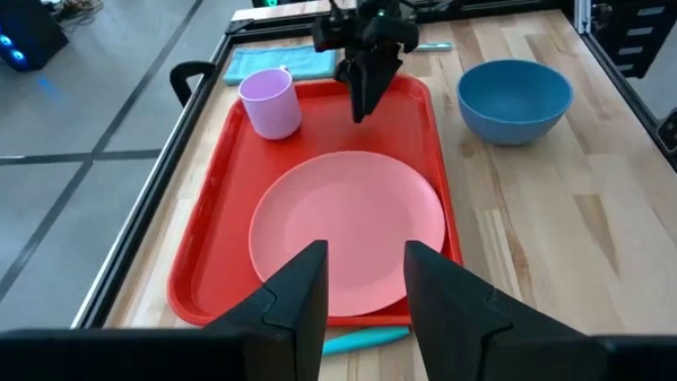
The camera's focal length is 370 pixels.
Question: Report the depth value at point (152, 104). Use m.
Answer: 2.350 meters.

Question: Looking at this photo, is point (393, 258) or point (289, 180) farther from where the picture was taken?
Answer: Point (289, 180).

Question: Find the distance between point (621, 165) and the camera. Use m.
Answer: 0.487 meters.

